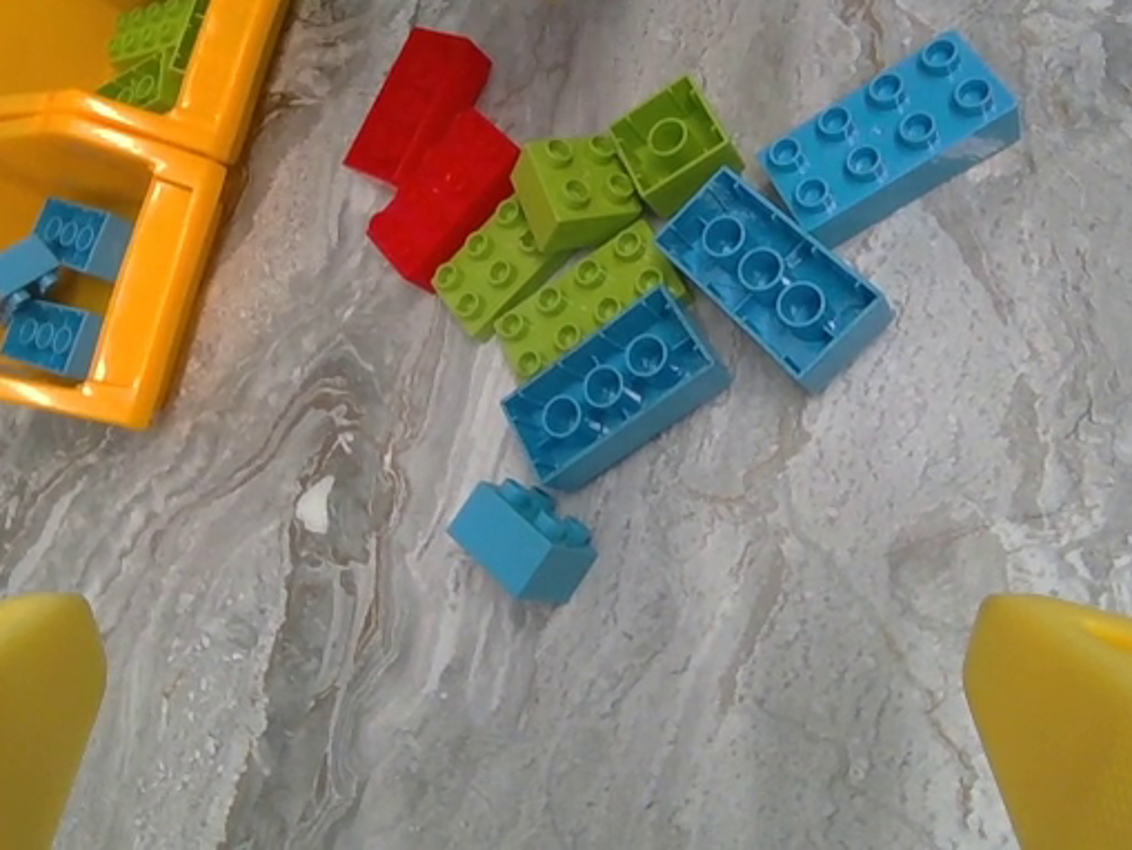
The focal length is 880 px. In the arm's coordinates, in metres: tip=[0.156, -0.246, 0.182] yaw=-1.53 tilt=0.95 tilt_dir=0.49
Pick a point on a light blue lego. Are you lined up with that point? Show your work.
Light blue lego: pixel (935, 114)
Spot straight below the gripper: (869, 656)
Offset right in the picture ≈ 0.042 m
Offset up in the picture ≈ 0.140 m
Picture right, in the arm's axes = (cos(yaw), sin(yaw)) = (cos(-1.53), sin(-1.53)) = (0.041, -0.999)
Picture up, in the arm's axes = (-sin(yaw), cos(yaw)) = (0.999, 0.041)
Move = offset right · picture right + offset up · picture up = 0.042 · (0.041, -0.999) + 0.140 · (0.999, 0.041) = (0.142, -0.036) m
Goal = tip + move = (0.156, -0.246) + (0.142, -0.036) = (0.298, -0.282) m
Length of the move = √(0.142² + (-0.036)²) = 0.146 m
Lined up (within 0.02 m)? 0.146 ≥ 0.02, so no
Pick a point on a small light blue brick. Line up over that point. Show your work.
Small light blue brick: pixel (90, 239)
Spot straight below the gripper: (869, 656)
Offset right in the picture ≈ -0.324 m
Offset up in the picture ≈ 0.189 m
Picture right, in the arm's axes = (cos(yaw), sin(yaw)) = (cos(-1.53), sin(-1.53)) = (0.041, -0.999)
Picture up, in the arm's axes = (-sin(yaw), cos(yaw)) = (0.999, 0.041)
Move = offset right · picture right + offset up · picture up = -0.324 · (0.041, -0.999) + 0.189 · (0.999, 0.041) = (0.176, 0.331) m
Goal = tip + move = (0.156, -0.246) + (0.176, 0.331) = (0.332, 0.085) m
Length of the move = √(0.176² + 0.331²) = 0.375 m
Lined up before moving (within 0.02 m)? 0.375 ≥ 0.02, so no
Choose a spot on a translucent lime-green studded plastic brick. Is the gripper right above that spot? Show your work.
Translucent lime-green studded plastic brick: pixel (672, 143)
Spot straight below the gripper: (869, 656)
Offset right in the picture ≈ -0.035 m
Offset up in the picture ≈ 0.156 m
Picture right, in the arm's axes = (cos(yaw), sin(yaw)) = (cos(-1.53), sin(-1.53)) = (0.041, -0.999)
Picture up, in the arm's axes = (-sin(yaw), cos(yaw)) = (0.999, 0.041)
Move = offset right · picture right + offset up · picture up = -0.035 · (0.041, -0.999) + 0.156 · (0.999, 0.041) = (0.154, 0.041) m
Goal = tip + move = (0.156, -0.246) + (0.154, 0.041) = (0.310, -0.205) m
Length of the move = √(0.154² + 0.041²) = 0.159 m
Lined up (within 0.02 m)? 0.159 ≥ 0.02, so no
